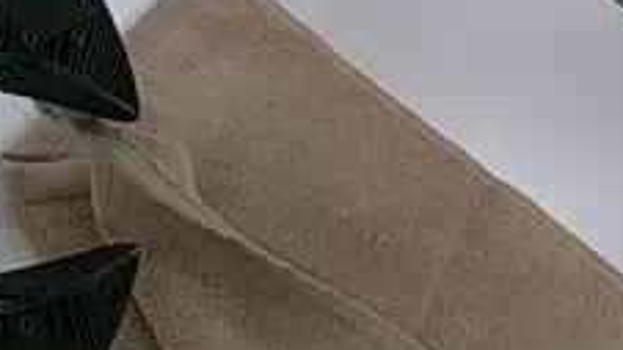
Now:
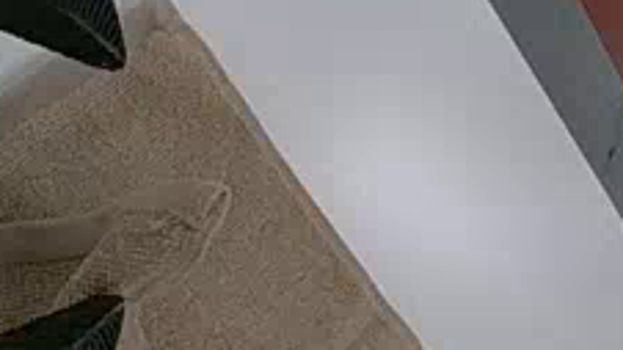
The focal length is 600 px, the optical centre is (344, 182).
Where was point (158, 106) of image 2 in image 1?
[234, 39]
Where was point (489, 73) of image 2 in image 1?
out of view
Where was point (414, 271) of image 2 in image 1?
[510, 144]
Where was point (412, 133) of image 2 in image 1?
[463, 27]
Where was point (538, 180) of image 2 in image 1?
[603, 49]
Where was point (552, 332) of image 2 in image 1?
out of view
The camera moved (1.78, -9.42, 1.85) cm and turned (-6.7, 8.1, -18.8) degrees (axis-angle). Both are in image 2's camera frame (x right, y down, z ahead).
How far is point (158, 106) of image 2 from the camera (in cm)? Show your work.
Same point in image 1: (234, 39)
Lens distortion: small
Without the rotation = (234, 39) rotated by (6.7, -8.1, 18.8) degrees = (207, -87)
Disparity in y = -87 − 106 = -193 px
Pixels from centre = -87 − 182 = -269 px
Depth = (focal length × move down − pixels from centre × move ahead) ÷ disparity = (600 × (-9.42) − (-269) × 1.85) ÷ (-193) = (-5652 − (-497.65)) ÷ (-193) = -5154.35 ÷ (-193) = 26.7 cm
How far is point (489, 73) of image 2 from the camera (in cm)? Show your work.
Same point in image 1: out of view, so can't triangulate
Estimated depth ≈ 41.7 cm
